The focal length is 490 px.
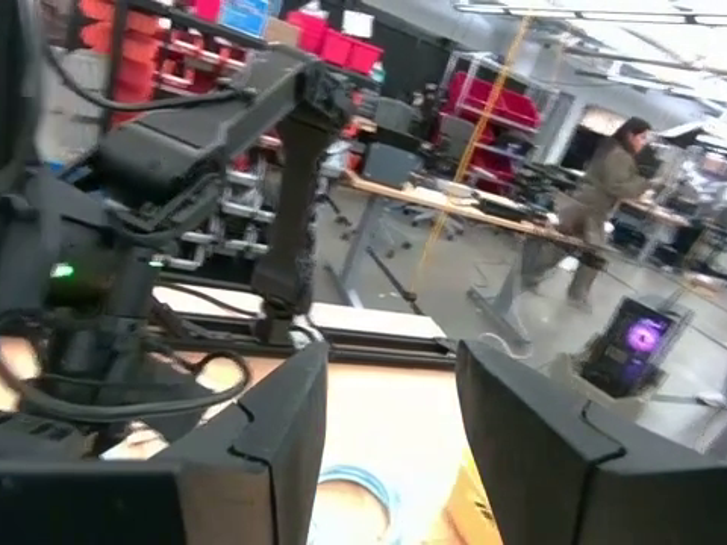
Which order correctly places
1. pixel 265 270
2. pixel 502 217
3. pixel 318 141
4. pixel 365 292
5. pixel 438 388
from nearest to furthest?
pixel 318 141 → pixel 265 270 → pixel 438 388 → pixel 502 217 → pixel 365 292

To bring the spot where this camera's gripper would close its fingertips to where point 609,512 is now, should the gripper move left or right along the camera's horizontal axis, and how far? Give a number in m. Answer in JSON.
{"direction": "right", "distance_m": 0.022}

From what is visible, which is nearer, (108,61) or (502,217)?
(108,61)

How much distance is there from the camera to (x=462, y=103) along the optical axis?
16.634 ft

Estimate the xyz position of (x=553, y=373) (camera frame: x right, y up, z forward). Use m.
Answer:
(1.116, -0.593, 2.915)

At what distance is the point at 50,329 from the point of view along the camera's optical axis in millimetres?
287

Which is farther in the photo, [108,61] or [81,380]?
[108,61]

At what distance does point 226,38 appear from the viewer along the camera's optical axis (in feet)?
6.714

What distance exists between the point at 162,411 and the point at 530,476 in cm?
28.7

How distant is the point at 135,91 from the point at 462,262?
10.109ft

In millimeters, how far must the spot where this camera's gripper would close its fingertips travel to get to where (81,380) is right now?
255

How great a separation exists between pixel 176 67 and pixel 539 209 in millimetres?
2258

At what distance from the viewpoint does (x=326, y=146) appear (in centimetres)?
54.6

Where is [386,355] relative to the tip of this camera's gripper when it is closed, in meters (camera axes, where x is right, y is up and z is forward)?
(0.033, -0.120, 0.721)

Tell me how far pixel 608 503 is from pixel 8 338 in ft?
2.310

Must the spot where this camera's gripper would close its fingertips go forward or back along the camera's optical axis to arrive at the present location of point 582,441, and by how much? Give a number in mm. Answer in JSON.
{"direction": "back", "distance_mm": 47}

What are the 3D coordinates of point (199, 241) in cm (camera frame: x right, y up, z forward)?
(-79.0, 14.9, 232.0)

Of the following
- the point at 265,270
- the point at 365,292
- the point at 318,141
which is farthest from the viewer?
the point at 365,292

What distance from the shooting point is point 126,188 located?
297mm

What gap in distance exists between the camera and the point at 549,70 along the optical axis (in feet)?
17.402

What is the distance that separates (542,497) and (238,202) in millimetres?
2337

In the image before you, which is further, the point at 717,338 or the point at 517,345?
the point at 717,338

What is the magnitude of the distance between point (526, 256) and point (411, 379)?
256.2 centimetres

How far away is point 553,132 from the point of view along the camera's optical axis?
212.17 inches

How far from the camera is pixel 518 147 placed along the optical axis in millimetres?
5378

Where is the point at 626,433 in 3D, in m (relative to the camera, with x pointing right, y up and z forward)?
(0.034, -0.021, 0.065)

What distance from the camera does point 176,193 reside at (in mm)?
301
